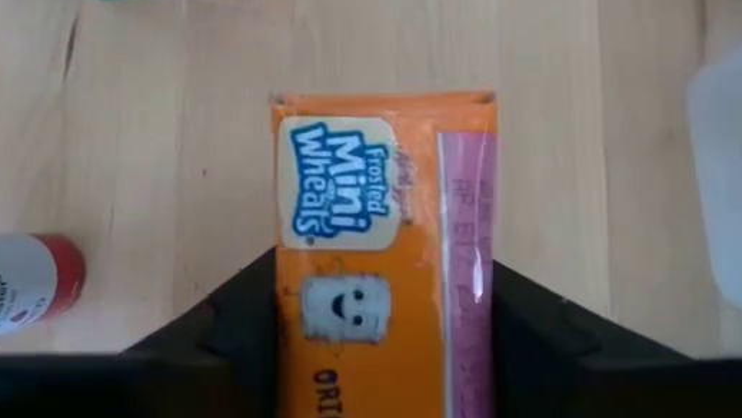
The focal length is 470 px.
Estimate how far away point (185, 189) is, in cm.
19.8
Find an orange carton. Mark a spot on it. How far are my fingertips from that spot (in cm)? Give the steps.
Where the fingertips would meet: pixel (376, 261), depth ≈ 10.9 cm
Orange carton: pixel (385, 156), depth ≈ 7.2 cm
Ahead = object depth - fingertip depth = 7.2 - 10.9 = -3.7 cm
Right of the fingertips ≈ -0.2 cm
Down from the fingertips ≈ -2.2 cm
Distance = √(ahead² + right² + down²) = √((-3.7)² + (-0.2)² + (-2.2)²) = 4.3 cm
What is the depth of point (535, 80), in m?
0.21
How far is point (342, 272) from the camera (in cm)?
7.2
